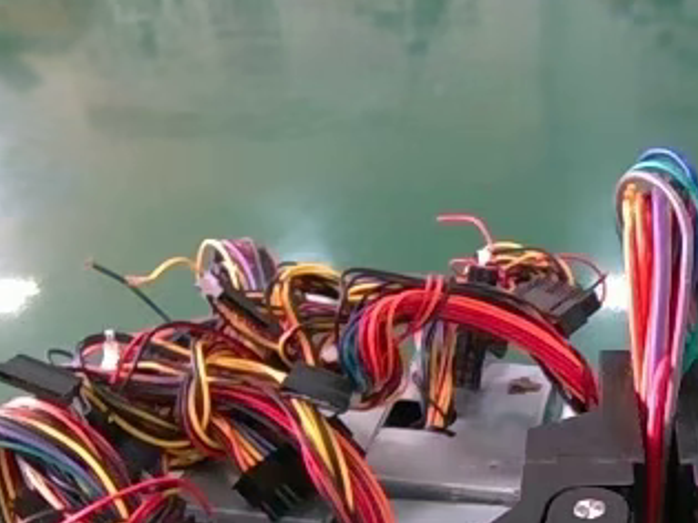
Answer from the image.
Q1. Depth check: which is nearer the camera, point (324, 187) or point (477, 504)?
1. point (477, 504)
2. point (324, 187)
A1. 1. point (477, 504)

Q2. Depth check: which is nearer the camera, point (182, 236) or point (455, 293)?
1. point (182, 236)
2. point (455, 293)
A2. 2. point (455, 293)

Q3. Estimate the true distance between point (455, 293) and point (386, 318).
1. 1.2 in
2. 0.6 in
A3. 1. 1.2 in

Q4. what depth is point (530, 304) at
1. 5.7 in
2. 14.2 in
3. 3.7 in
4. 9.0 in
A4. 2. 14.2 in

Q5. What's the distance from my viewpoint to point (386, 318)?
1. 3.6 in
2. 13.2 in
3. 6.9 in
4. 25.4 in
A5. 2. 13.2 in

